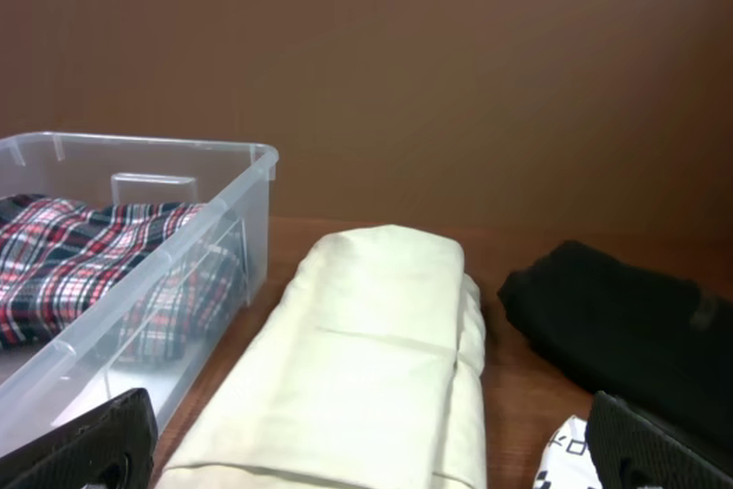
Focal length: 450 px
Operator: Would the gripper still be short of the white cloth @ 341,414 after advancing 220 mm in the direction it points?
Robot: No.
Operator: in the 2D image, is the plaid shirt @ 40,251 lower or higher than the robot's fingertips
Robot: The plaid shirt @ 40,251 is higher in the 2D image.
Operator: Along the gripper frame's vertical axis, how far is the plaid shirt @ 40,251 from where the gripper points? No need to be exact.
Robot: Move 94 mm down.
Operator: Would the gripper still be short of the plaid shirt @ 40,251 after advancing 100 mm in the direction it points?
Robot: Yes.
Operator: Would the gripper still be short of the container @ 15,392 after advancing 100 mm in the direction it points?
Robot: No.
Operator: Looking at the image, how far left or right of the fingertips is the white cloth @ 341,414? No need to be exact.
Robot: Approximately 25 mm to the left.
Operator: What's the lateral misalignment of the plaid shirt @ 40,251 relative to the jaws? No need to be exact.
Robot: Probably 301 mm to the left.
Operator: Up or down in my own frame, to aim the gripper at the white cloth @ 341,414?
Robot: Shift down.
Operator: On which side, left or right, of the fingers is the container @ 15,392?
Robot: Easy: left.
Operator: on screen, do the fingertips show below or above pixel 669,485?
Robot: In the 2D image, the fingertips are above pixel 669,485.
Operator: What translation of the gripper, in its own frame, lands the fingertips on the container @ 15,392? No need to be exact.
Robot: Move 130 mm to the left, 41 mm down and 49 mm forward.
